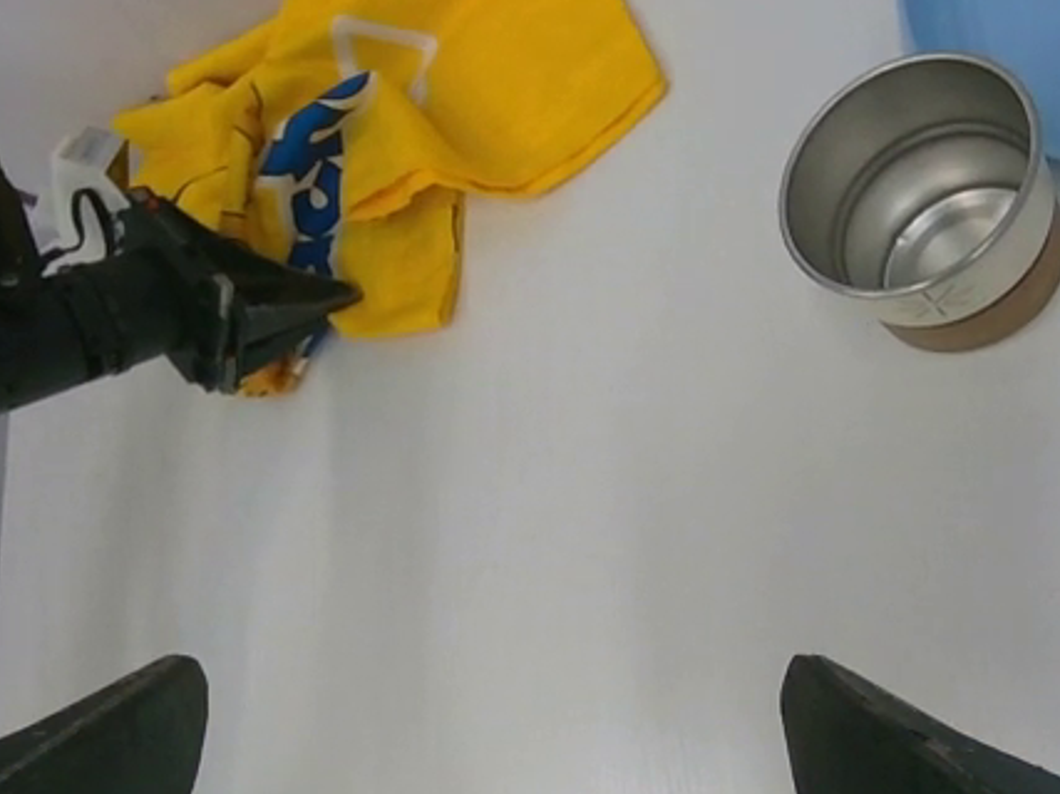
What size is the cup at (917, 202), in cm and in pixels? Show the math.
Real size ≈ 9.8 cm
Endpoints: (881, 66), (957, 349)
Size in the image = sqrt((957 - 881)^2 + (349 - 66)^2) = 293 px
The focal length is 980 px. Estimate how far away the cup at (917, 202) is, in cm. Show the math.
Distance from the camera = focal length * real size / size in the image = 980 * 9.8 / 293 = 32.8 cm
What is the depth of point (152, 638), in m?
0.662
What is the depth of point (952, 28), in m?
0.364
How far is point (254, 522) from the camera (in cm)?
60.8
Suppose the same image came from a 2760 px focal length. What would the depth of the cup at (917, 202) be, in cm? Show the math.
Distance from the camera = focal length * real size / size in the image = 2760 * 9.8 / 293 = 92.3 cm
